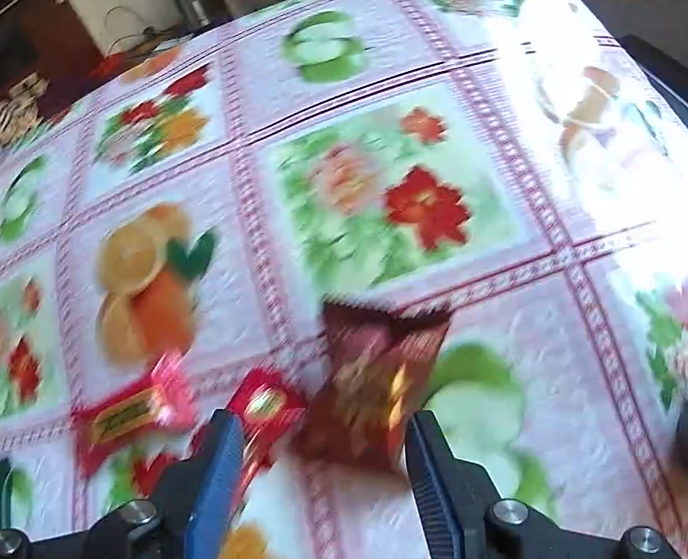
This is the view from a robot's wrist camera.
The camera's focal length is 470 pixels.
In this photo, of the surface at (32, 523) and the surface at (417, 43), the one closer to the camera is the surface at (32, 523).
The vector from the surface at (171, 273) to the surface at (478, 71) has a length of 19 centimetres.
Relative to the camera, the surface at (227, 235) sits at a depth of 22 centimetres.
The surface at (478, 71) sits 22 centimetres from the camera.
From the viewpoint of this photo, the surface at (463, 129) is 21 centimetres away.
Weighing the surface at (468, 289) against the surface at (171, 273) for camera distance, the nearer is the surface at (468, 289).
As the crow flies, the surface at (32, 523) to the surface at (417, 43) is 33 centimetres.
